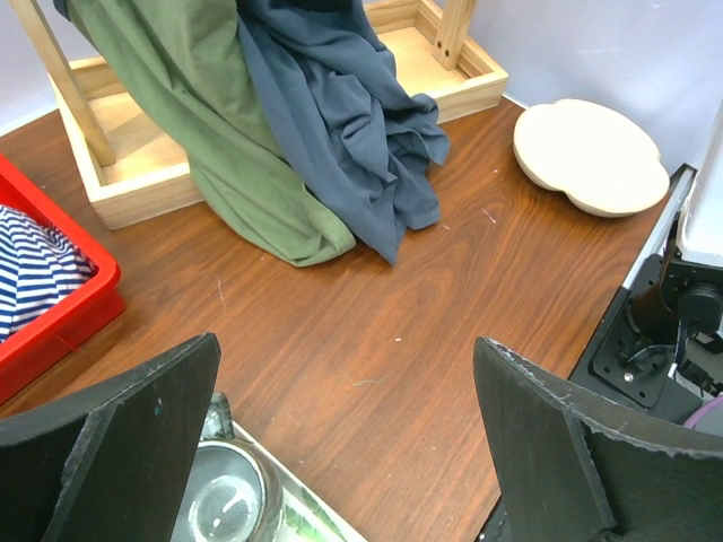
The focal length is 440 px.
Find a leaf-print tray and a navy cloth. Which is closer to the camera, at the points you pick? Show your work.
Leaf-print tray: pixel (310, 519), depth ≈ 36.4 cm
Navy cloth: pixel (359, 140), depth ≈ 45.2 cm
Compare the depths: 36.4 < 45.2
Closer: leaf-print tray
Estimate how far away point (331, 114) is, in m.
0.444
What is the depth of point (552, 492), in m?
0.088
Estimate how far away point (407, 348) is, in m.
0.459
